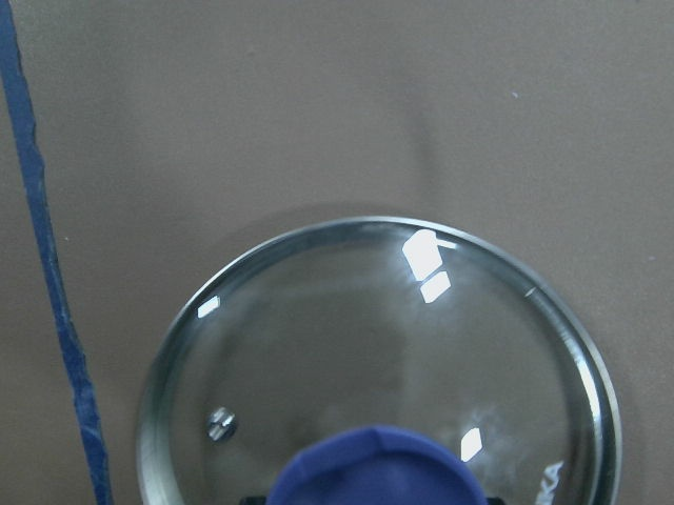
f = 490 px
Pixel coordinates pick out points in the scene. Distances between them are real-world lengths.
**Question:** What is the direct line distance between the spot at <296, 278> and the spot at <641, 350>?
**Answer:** It's about 13.3cm.

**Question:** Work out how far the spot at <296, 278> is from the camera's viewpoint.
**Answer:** Looks like 18.5cm.

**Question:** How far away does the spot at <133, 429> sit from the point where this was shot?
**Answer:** The depth is 19.8cm.

